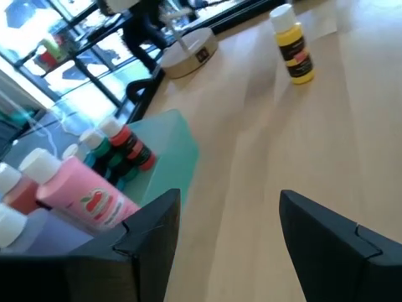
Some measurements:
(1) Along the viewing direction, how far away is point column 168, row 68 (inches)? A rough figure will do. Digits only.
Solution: 24
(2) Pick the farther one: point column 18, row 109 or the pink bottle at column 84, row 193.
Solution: point column 18, row 109
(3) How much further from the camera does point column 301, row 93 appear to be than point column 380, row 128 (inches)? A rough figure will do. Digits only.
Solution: 4
